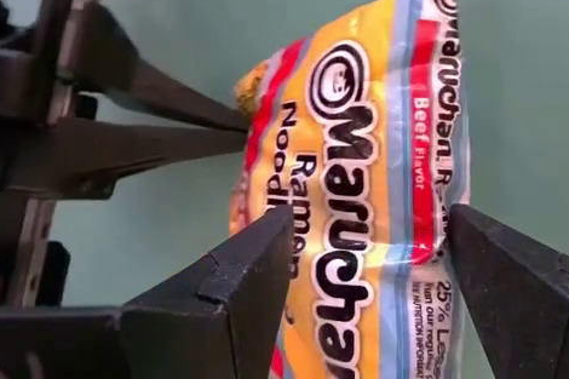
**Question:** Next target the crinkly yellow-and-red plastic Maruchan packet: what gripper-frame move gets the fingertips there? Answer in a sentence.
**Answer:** Measured from the fingertips in the gripper frame, the crinkly yellow-and-red plastic Maruchan packet lies 0.3 in to the left, 0.9 in up and 0.2 in forward.

